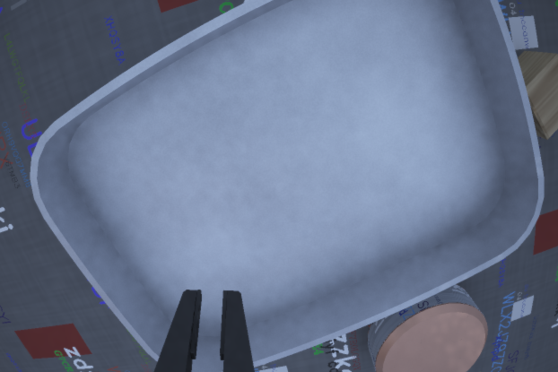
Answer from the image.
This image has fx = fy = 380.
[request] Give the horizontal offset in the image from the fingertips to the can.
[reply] 12.9 cm to the right.
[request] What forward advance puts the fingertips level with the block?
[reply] 8.4 cm.
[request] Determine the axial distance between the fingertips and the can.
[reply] 4.4 cm.
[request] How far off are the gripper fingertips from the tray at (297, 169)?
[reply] 11.3 cm.
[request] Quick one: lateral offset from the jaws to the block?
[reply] 17.2 cm to the right.
